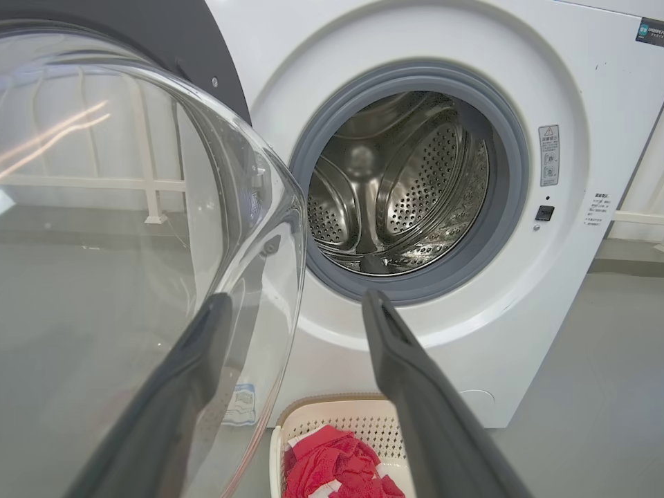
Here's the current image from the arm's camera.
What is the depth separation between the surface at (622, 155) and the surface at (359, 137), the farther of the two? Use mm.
271 mm
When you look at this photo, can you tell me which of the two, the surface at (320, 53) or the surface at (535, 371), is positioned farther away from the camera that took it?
The surface at (535, 371)
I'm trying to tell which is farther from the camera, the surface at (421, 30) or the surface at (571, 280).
The surface at (571, 280)
